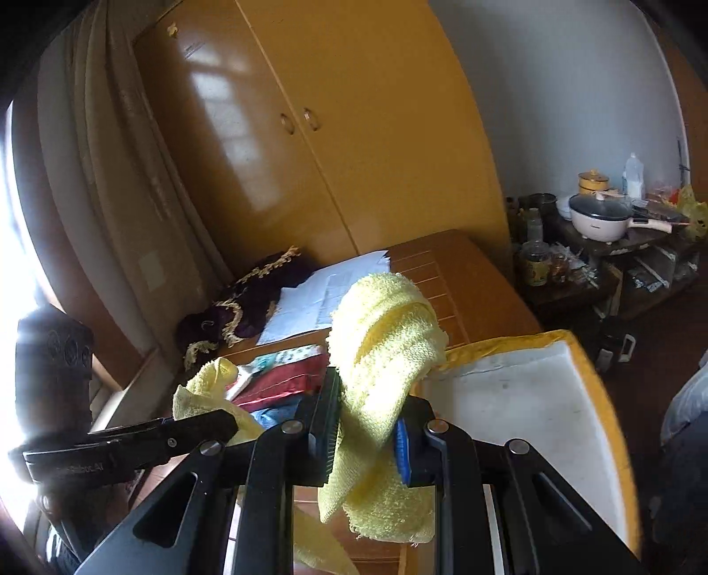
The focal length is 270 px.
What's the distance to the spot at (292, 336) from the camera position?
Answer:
0.532 meters
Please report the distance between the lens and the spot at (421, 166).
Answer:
0.615 meters
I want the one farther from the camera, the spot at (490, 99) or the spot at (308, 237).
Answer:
the spot at (490, 99)
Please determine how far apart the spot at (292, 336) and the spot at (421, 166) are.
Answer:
0.509 meters
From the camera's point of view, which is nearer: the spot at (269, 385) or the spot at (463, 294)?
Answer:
the spot at (269, 385)
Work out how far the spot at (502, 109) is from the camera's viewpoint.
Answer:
0.912 meters
